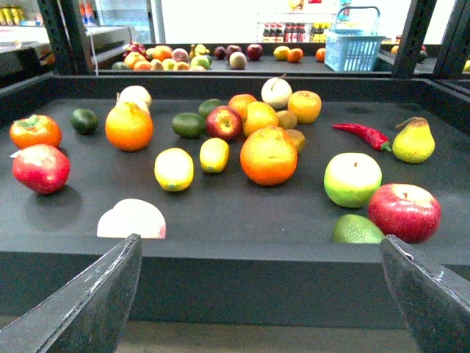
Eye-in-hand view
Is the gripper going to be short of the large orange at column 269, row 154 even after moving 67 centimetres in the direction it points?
No.
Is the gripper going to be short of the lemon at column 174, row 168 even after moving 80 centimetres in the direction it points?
No.
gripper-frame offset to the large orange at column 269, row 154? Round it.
Right: 5 centimetres, then down: 13 centimetres, then forward: 36 centimetres.
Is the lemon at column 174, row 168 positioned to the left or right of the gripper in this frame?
Left.
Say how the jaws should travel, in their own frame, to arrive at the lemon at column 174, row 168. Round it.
Left: 11 centimetres, then down: 15 centimetres, then forward: 35 centimetres.
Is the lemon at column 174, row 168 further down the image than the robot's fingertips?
No.
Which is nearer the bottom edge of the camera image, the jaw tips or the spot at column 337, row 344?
The spot at column 337, row 344.
